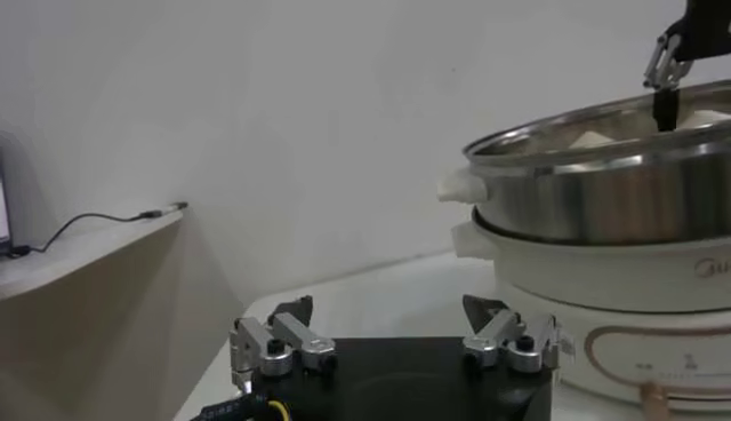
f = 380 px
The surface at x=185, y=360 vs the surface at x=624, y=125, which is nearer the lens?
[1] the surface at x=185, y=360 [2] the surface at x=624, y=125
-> 2
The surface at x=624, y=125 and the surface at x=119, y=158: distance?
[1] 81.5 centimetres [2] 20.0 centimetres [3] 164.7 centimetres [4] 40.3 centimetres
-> 1
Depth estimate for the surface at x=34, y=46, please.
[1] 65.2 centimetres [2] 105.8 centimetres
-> 1
